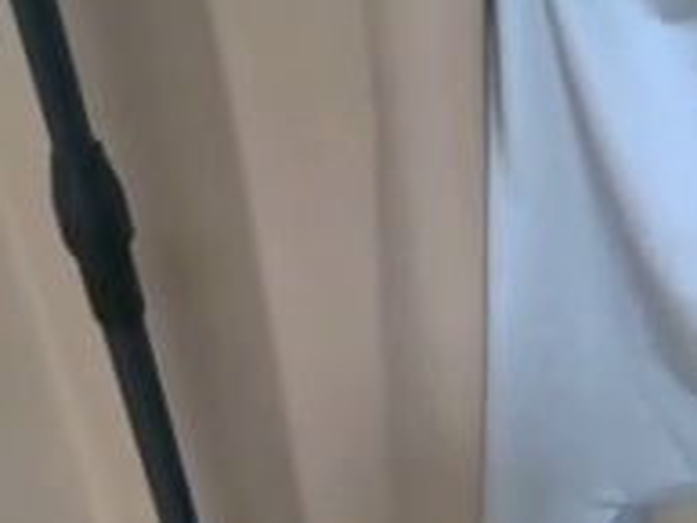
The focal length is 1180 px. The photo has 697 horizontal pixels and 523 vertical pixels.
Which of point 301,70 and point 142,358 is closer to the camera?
point 142,358

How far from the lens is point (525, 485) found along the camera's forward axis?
2.686 ft

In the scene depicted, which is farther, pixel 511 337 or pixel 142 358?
pixel 511 337

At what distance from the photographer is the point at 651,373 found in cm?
74.2

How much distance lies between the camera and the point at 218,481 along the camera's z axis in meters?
0.939

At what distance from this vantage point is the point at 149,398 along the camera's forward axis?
61.5cm

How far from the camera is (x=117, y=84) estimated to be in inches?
28.12

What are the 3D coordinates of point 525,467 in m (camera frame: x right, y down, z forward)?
(0.119, 0.142, 0.810)

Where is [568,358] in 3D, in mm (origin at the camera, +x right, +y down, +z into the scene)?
(138, 63, 756)

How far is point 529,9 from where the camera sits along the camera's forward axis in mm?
636

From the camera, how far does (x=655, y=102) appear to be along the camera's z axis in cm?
63.4

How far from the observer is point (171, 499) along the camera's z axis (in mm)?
664

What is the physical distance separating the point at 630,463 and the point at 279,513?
0.330 meters

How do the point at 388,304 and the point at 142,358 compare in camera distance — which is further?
the point at 388,304

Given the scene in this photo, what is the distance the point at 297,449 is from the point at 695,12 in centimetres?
50.4

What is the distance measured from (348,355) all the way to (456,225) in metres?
0.196

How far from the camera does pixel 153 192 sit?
768mm

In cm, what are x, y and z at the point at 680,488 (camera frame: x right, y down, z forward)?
(22.6, 15.7, 81.3)

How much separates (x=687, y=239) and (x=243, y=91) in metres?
0.293

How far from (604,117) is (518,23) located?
6.7 centimetres

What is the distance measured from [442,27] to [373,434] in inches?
15.37
